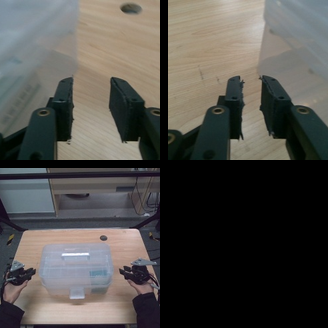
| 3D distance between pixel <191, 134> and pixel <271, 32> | 14 cm |
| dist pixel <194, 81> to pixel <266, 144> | 13 cm |
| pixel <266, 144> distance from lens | 17 cm |
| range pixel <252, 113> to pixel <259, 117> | 1 cm |
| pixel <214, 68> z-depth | 22 cm |
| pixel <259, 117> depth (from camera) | 19 cm |
